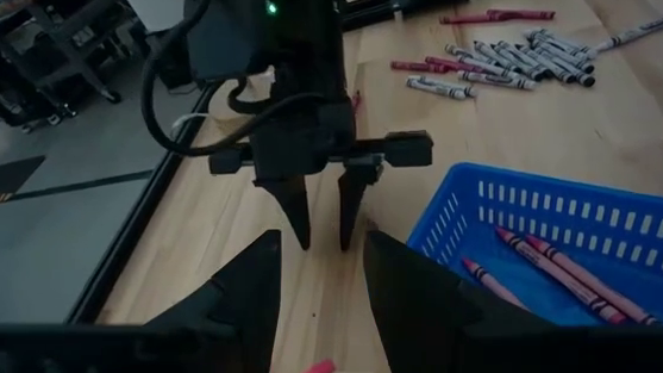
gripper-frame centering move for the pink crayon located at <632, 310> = Right 0.182 m / down 0.088 m
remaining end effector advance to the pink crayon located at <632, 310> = 0.084 m
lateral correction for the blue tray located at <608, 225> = Right
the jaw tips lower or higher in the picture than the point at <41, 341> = Higher
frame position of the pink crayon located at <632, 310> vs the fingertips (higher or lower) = Lower
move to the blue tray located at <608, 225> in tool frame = Right 0.181 m / down 0.049 m / forward 0.114 m
